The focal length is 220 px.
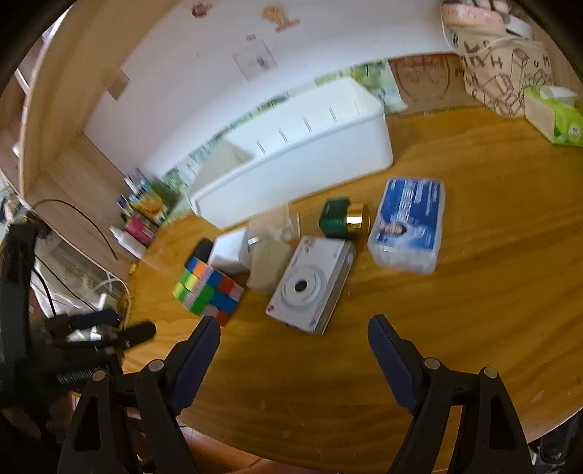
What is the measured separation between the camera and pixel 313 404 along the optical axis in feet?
0.511

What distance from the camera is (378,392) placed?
5.45 inches

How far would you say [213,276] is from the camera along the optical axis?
0.744ft

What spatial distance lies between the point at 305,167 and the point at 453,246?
0.188m

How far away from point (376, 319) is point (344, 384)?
86mm

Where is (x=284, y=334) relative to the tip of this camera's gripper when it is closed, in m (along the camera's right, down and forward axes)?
(-0.011, 0.036, 0.078)

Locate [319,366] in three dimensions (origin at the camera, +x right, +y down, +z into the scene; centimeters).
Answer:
(2.0, 9.1, 17.3)

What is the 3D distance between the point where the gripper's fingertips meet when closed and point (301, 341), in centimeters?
7.6

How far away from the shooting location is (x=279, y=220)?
10.22 inches

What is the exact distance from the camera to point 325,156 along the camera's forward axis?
0.799 feet

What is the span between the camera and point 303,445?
136 mm

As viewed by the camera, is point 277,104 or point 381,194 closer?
point 381,194

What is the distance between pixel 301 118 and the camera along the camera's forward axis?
15.97 inches

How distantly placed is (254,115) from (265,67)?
0.388 feet

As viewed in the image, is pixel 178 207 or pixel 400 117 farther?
pixel 178 207

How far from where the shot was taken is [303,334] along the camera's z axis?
0.198 m

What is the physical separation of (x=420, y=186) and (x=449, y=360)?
0.152 m

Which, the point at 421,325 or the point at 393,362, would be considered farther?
the point at 421,325

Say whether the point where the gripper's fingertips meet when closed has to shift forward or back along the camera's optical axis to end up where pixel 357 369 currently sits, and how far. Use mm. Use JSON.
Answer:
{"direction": "forward", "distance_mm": 27}

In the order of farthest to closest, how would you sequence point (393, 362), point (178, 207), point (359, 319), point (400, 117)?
point (178, 207), point (400, 117), point (359, 319), point (393, 362)

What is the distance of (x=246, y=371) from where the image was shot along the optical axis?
0.202m

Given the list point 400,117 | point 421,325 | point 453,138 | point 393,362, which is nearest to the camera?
point 393,362

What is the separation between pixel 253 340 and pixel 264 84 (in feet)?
1.506

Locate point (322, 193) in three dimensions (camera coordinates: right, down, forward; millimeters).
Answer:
(36, -87, 293)

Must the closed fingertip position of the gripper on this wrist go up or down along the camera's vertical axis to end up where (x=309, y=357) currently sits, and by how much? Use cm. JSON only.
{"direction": "down", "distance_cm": 4.9}

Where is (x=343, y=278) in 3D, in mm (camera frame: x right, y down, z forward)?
(44, 19, 201)

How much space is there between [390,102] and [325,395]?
50.0cm
